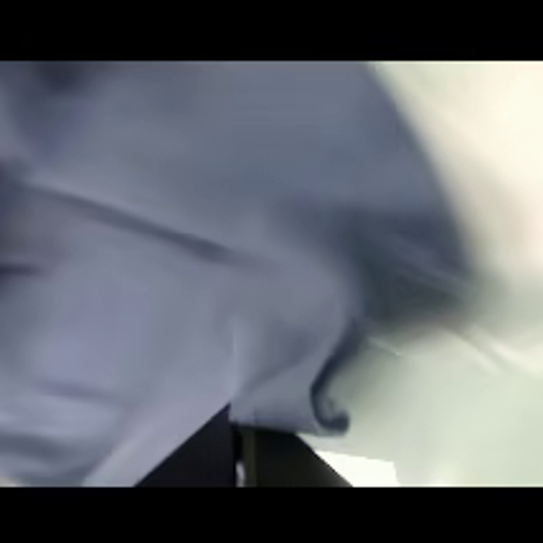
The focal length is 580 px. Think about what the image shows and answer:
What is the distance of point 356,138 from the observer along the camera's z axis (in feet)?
0.563

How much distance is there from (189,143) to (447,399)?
0.116 metres

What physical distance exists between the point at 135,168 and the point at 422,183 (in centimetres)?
9.5

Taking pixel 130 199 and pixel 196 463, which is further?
pixel 130 199

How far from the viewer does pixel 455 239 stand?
6.68 inches

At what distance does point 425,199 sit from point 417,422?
7.5 centimetres

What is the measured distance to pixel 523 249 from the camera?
0.160 metres

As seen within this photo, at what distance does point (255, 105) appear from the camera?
175 mm

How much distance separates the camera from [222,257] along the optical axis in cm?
20.4

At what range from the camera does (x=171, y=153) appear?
19.3cm

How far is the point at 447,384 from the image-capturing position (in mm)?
185

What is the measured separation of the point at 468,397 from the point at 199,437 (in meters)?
0.085

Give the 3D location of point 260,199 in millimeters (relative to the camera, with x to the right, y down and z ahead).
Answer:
(-4, -23, 191)

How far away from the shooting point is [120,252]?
21.6 centimetres

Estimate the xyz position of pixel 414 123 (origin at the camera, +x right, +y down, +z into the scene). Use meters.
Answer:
(0.039, -0.040, 0.164)

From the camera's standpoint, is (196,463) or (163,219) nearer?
(196,463)

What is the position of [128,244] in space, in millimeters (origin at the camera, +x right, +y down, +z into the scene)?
(-53, -10, 213)

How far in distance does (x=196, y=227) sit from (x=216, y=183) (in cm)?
1.8

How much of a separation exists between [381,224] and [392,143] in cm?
2.4

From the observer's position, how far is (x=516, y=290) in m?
0.164

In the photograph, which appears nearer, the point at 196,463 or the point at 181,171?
the point at 196,463
